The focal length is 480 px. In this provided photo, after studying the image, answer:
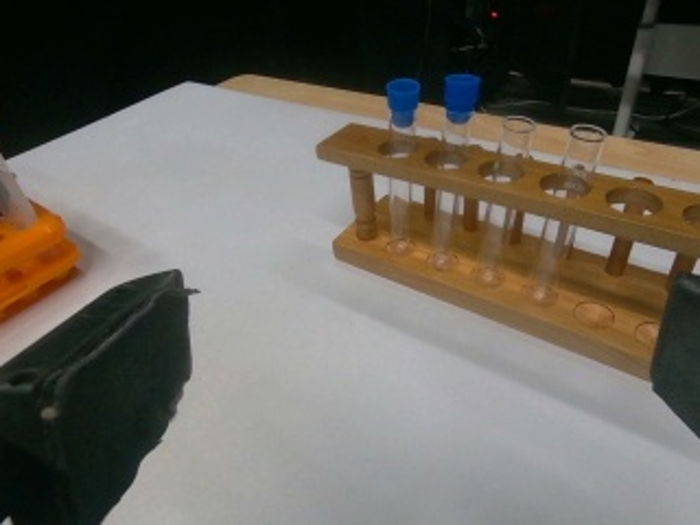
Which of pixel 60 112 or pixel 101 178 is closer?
pixel 101 178

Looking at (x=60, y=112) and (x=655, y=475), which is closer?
(x=655, y=475)

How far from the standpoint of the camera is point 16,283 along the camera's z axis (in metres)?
0.315

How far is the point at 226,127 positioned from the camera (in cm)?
52.6

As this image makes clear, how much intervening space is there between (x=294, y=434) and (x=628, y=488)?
14.8cm

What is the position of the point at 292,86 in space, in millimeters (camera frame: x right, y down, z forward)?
(-80, -245, 662)

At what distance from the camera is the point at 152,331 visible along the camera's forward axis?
7.5cm

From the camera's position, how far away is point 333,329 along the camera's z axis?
27.9 cm

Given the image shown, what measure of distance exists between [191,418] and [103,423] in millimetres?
195

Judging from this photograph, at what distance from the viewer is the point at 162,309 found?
7.8 cm

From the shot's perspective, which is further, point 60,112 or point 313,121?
point 60,112

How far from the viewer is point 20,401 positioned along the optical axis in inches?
2.18

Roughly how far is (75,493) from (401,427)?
183mm

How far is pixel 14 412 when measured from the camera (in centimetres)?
5.6

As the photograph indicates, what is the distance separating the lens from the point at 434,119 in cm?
52.9

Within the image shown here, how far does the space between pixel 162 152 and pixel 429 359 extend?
1.232 ft

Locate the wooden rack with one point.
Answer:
(565,235)

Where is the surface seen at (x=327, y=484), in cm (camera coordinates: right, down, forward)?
(-1.0, 9.8, 20.9)
